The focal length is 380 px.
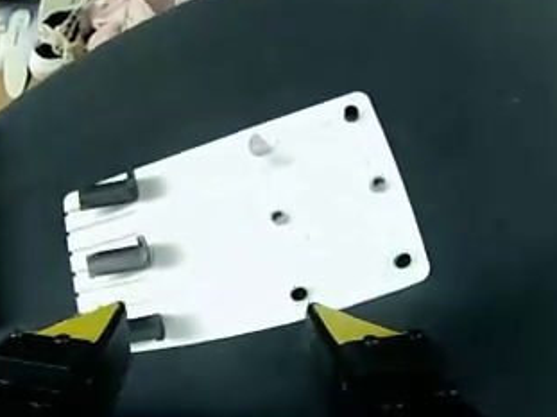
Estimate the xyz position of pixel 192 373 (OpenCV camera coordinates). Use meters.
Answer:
(-0.067, 0.140, 0.291)

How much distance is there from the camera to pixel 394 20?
1.026ft

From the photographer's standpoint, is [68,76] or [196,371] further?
[68,76]

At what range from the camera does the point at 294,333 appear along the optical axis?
0.28 meters

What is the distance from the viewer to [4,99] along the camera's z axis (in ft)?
2.28

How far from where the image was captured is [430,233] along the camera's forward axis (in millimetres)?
280

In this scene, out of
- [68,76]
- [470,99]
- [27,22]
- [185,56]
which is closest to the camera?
[470,99]

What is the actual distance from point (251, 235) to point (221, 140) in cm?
8.4

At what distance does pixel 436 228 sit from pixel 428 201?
2.2 centimetres

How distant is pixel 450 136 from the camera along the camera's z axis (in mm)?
288

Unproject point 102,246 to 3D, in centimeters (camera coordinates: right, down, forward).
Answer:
(-15.6, 3.7, 31.4)

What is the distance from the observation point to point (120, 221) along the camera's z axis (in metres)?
0.31

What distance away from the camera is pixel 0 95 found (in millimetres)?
698

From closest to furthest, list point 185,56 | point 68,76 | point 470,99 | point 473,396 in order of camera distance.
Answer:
point 473,396 → point 470,99 → point 185,56 → point 68,76

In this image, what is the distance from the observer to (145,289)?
0.30 m

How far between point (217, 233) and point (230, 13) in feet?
0.73

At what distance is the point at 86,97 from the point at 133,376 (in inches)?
11.48

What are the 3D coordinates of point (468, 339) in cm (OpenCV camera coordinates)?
(15.2, 10.5, 26.0)

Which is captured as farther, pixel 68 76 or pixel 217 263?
pixel 68 76

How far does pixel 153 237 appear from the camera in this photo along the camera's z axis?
0.31 m

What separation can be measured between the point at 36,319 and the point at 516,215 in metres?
0.46

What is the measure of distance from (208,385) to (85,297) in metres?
0.14

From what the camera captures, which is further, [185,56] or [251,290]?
[185,56]
